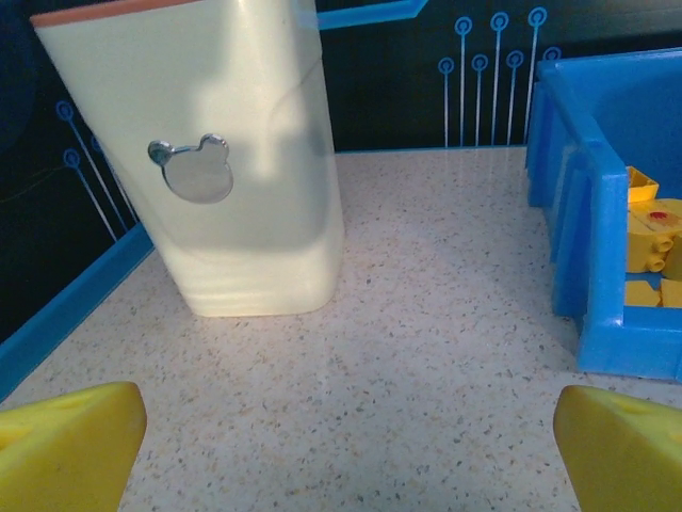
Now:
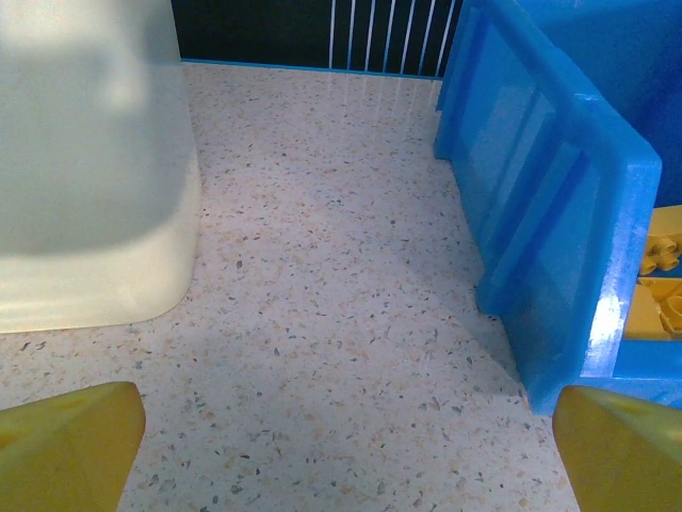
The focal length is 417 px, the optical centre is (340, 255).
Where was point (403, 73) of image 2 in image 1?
[509, 143]
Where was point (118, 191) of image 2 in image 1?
[298, 221]
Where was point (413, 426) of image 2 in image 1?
[489, 386]
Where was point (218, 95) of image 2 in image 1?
[358, 174]
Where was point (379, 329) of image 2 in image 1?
[469, 323]
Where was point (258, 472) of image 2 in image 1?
[374, 401]
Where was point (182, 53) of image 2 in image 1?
[335, 148]
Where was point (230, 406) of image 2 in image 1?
[358, 364]
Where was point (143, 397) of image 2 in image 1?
[303, 355]
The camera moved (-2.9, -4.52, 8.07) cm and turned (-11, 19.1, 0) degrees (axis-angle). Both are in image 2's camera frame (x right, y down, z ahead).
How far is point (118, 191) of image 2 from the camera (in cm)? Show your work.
Same point in image 1: (298, 221)
Lens distortion: small
Without the rotation = (298, 221) rotated by (11, -19.1, 0) degrees = (142, 130)
Shift in y = 130 - 191 = -61 px
Pixels from centre = 130 - 255 = -125 px
Depth = (focal length * move down - pixels from centre * move ahead) / shift = (417 * (-4.52) - (-125) * 8.07) / (-61) = (-1884.84 - (-1008.75)) / (-61) = -876.09 / (-61) = 14.4 cm
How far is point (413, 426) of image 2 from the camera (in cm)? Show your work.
Same point in image 1: (489, 386)
Lens distortion: small
Without the rotation = (489, 386) rotated by (11, -19.1, 0) degrees = (341, 297)
Shift in y = 297 - 426 = -129 px
Pixels from centre = 297 - 255 = 42 px
Depth = (focal length * move down - pixels from centre * move ahead) / shift = (417 * (-4.52) - 42 * 8.07) / (-129) = (-1884.84 - 338.94) / (-129) = -2223.78 / (-129) = 17.2 cm
